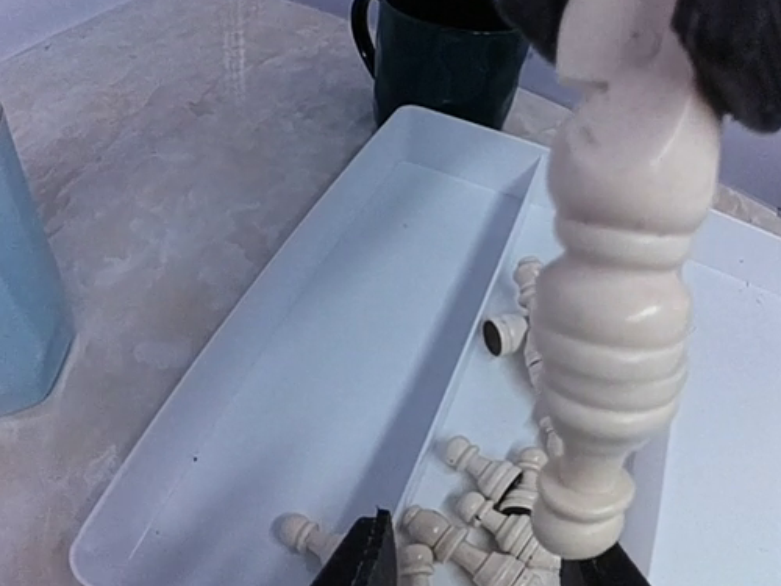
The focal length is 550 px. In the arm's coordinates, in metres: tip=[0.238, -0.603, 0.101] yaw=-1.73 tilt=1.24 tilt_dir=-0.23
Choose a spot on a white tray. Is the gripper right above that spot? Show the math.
White tray: at (349, 361)
Spot straight below the gripper: (477, 538)
Error right in the image ≈ -0.035 m
Error up in the image ≈ 0.096 m
Image right, in the arm's axes = (cos(yaw), sin(yaw)) = (cos(-1.73), sin(-1.73)) = (-0.159, -0.987)
Image up, in the arm's axes = (-sin(yaw), cos(yaw)) = (0.987, -0.159)
Move = error right * image right + error up * image up = -0.035 * (-0.159, -0.987) + 0.096 * (0.987, -0.159) = (0.100, 0.019) m
Goal = tip + move = (0.238, -0.603) + (0.100, 0.019) = (0.338, -0.584) m
Length of the move = sqrt(0.100^2 + 0.019^2) = 0.102 m
Lined up (within 0.02 m)? 0.102 >= 0.02, so no
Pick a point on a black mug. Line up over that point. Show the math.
Black mug: at (445, 53)
Spot straight below the gripper: (477, 538)
Error right in the image ≈ -0.008 m
Error up in the image ≈ 0.238 m
Image right, in the arm's axes = (cos(yaw), sin(yaw)) = (cos(-1.73), sin(-1.73)) = (-0.159, -0.987)
Image up, in the arm's axes = (-sin(yaw), cos(yaw)) = (0.987, -0.159)
Move = error right * image right + error up * image up = -0.008 * (-0.159, -0.987) + 0.238 * (0.987, -0.159) = (0.236, -0.030) m
Goal = tip + move = (0.238, -0.603) + (0.236, -0.030) = (0.474, -0.633) m
Length of the move = sqrt(0.236^2 + (-0.030)^2) = 0.238 m
Lined up to begin with (within 0.02 m)? 0.238 >= 0.02, so no
